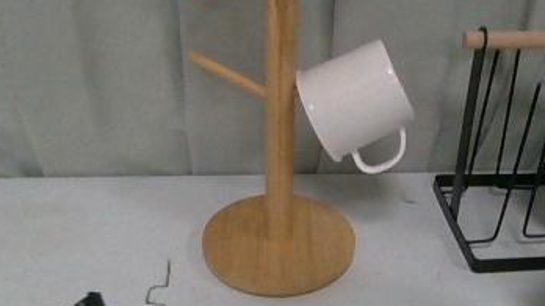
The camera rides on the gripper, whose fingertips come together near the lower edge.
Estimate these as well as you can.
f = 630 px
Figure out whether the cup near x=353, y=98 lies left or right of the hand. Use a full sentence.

Measured against the claw, the cup near x=353, y=98 lies right.

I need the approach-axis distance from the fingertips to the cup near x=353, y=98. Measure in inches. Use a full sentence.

Along the tool axis, the cup near x=353, y=98 sits beyond the tool tip by 12.3 in.

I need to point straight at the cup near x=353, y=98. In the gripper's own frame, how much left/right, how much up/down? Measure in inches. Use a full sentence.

To center the cup near x=353, y=98 on the tool axis, the gripper moves 1.3 in right and 3.9 in down.

